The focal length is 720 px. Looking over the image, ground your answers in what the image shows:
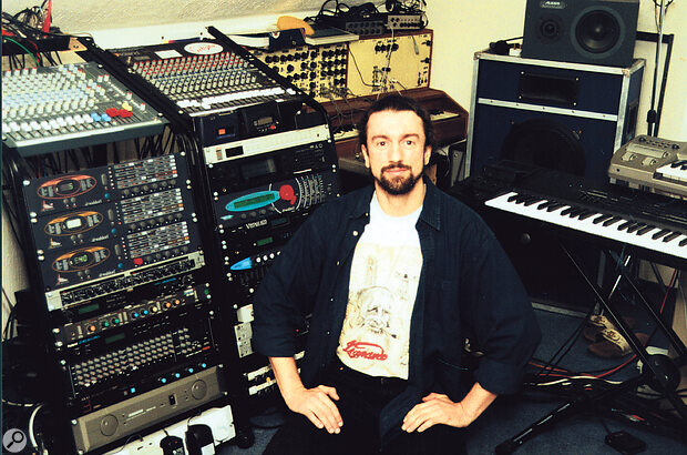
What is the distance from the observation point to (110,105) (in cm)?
237

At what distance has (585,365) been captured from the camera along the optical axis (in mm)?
3100

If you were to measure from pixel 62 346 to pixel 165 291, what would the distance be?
36 cm

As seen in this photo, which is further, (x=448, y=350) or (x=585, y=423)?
(x=585, y=423)

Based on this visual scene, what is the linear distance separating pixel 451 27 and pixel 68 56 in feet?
7.46

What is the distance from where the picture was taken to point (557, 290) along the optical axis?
11.6ft

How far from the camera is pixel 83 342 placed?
2.23 meters

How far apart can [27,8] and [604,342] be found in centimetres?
275

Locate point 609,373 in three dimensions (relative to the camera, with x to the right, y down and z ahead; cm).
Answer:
(111, 61, 301)

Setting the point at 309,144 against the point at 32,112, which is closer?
the point at 32,112

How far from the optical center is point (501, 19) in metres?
4.00

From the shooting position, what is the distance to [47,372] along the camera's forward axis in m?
2.21

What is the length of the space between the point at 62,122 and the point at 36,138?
138 mm

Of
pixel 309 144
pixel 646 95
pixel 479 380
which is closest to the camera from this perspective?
pixel 479 380

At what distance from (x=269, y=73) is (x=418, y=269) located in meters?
1.23

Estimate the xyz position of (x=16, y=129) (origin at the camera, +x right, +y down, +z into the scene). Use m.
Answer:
(-0.97, -0.29, 2.13)

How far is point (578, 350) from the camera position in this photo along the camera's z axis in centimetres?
323

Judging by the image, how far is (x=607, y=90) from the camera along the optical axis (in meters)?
3.24

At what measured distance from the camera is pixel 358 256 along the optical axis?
200cm

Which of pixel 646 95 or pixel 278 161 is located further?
pixel 646 95

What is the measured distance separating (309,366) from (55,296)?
79cm

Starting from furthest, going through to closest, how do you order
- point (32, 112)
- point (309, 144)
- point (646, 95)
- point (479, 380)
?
point (646, 95) → point (309, 144) → point (32, 112) → point (479, 380)

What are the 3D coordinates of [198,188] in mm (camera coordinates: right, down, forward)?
(-489, -133, 2443)
